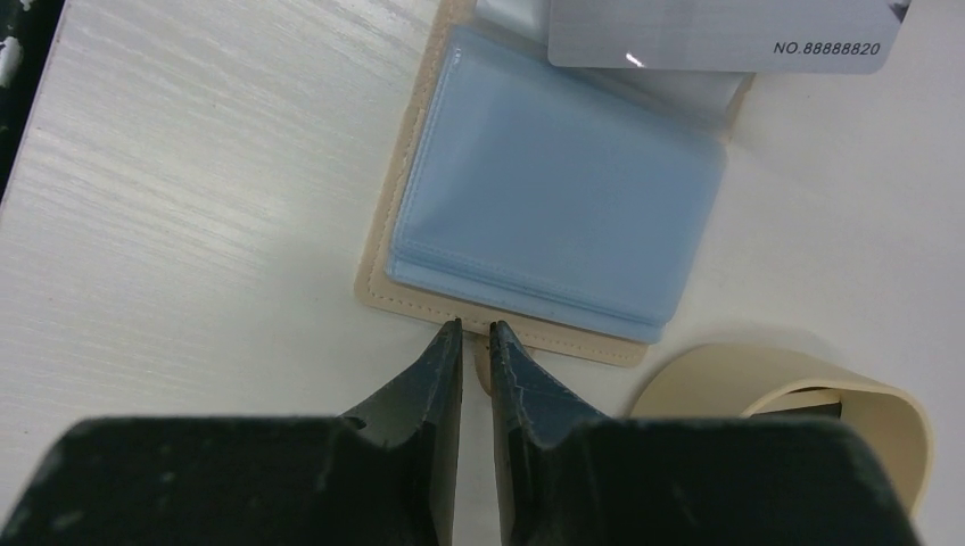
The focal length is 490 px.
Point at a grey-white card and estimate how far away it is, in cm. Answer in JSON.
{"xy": [675, 34], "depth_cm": 13.0}
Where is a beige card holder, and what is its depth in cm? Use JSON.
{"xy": [558, 338], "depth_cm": 16.0}
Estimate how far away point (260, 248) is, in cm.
13.4
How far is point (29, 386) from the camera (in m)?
0.126
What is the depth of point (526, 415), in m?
0.077
